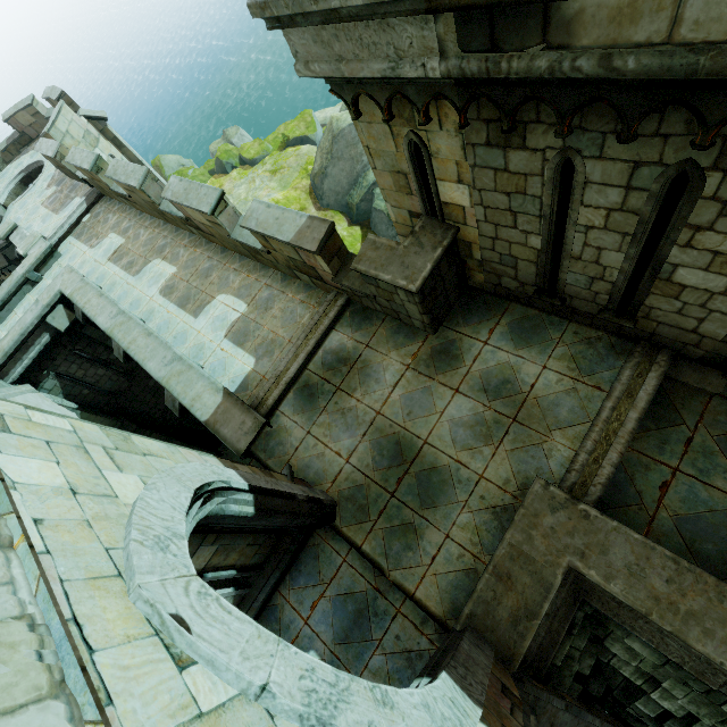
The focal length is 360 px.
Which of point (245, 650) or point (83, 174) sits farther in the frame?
point (83, 174)

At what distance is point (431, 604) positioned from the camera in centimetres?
504

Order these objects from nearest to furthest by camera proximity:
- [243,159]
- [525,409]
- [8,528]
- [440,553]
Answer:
[8,528], [440,553], [525,409], [243,159]

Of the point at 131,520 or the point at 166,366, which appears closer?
the point at 131,520

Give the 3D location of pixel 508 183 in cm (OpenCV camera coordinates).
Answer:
(173, -215, 433)

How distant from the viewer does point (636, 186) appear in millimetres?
3506

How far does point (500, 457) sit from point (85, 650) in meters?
5.15

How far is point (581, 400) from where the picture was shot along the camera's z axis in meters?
5.39

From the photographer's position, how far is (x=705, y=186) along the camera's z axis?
10.3ft

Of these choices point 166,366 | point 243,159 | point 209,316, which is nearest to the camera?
point 166,366

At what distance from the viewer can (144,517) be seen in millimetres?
2283

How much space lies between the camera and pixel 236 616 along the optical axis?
1941 millimetres

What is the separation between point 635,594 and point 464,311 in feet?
14.9

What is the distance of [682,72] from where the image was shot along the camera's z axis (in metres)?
2.42

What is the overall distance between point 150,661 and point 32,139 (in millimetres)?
30265

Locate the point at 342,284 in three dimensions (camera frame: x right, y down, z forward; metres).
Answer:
(-0.41, -1.54, 7.08)

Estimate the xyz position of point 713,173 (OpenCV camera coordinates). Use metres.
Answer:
(2.92, -1.59, 3.03)

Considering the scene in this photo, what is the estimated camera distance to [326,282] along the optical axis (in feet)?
25.6

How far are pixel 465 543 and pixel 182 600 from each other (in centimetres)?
434

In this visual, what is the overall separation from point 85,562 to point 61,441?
1.29 metres

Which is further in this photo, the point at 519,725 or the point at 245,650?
the point at 519,725

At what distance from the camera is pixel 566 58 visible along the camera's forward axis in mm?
2732

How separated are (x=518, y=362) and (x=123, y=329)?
9817mm
